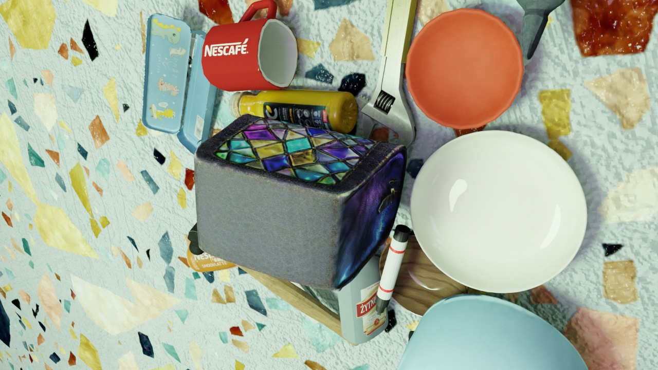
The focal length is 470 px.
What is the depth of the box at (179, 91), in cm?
73.0
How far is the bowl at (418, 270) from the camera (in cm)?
61.4
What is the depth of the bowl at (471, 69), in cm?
49.8
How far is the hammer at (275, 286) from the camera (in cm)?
71.5
